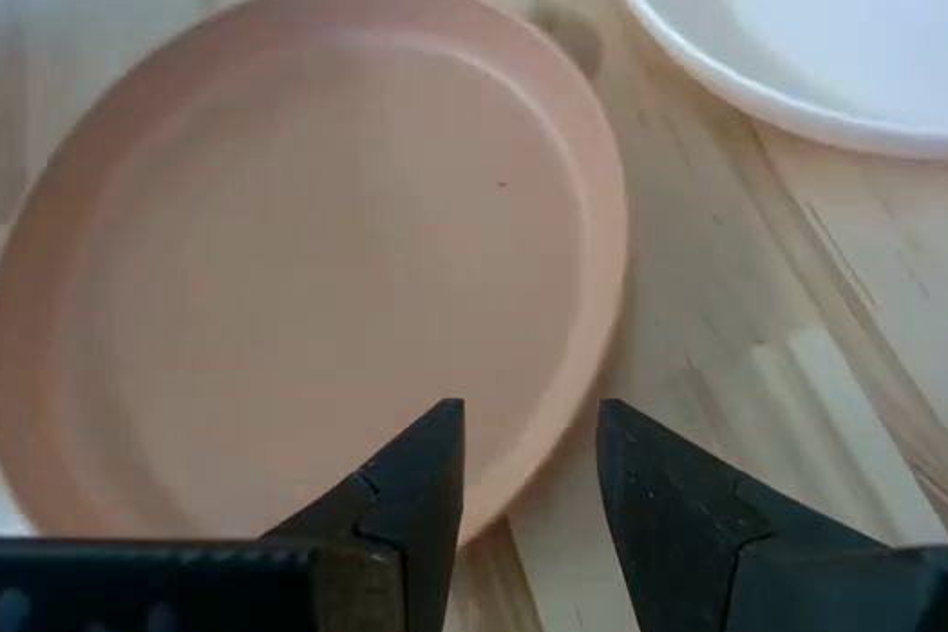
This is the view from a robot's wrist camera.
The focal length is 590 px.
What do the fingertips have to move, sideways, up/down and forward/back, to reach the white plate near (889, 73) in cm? Right by 9.8 cm; up by 6.5 cm; forward by 7.3 cm
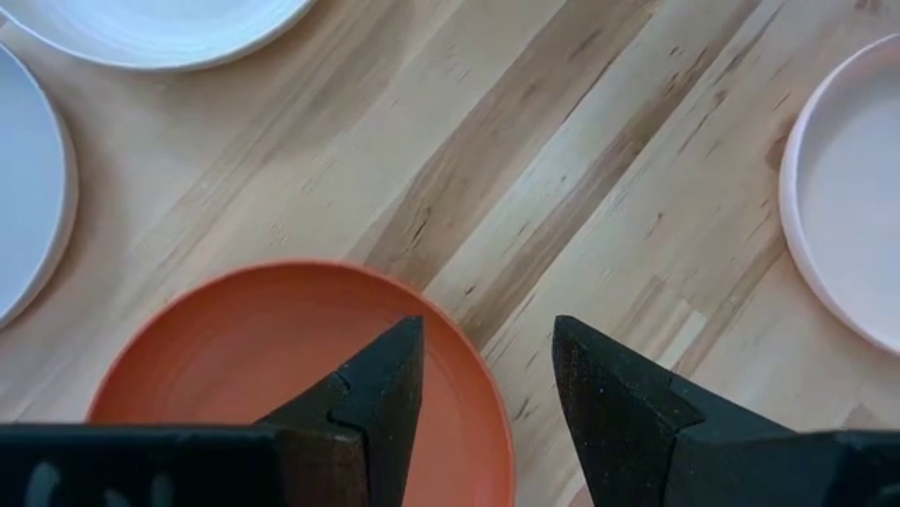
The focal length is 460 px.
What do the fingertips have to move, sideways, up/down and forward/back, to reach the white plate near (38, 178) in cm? Left by 22.8 cm; up by 1.4 cm; forward by 13.9 cm
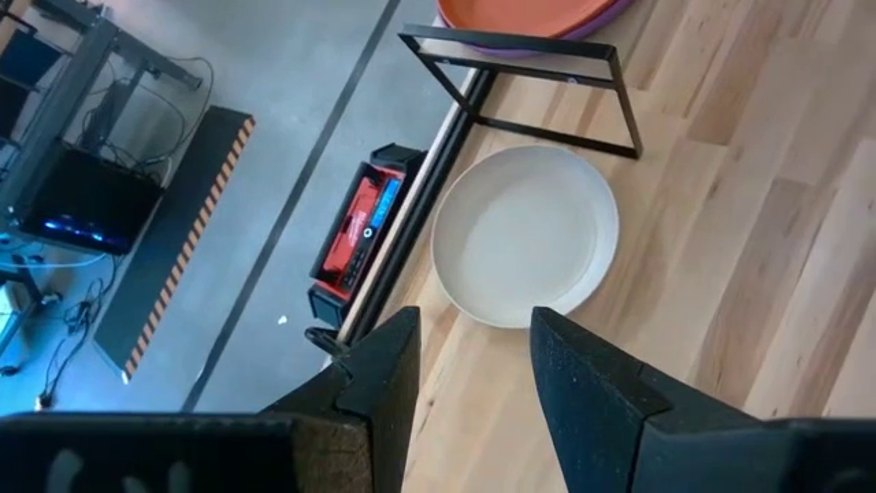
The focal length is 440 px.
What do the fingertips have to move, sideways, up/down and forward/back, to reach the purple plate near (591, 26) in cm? Right by 11.2 cm; up by 10.4 cm; forward by 30.3 cm
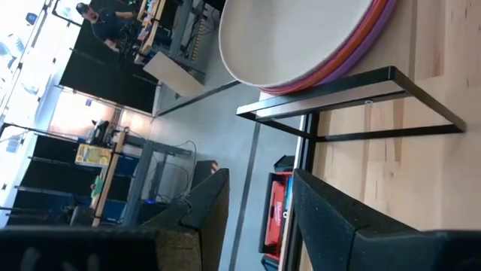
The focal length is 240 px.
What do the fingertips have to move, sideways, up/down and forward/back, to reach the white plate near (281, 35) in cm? Right by 3.8 cm; up by 7.2 cm; forward by 22.9 cm
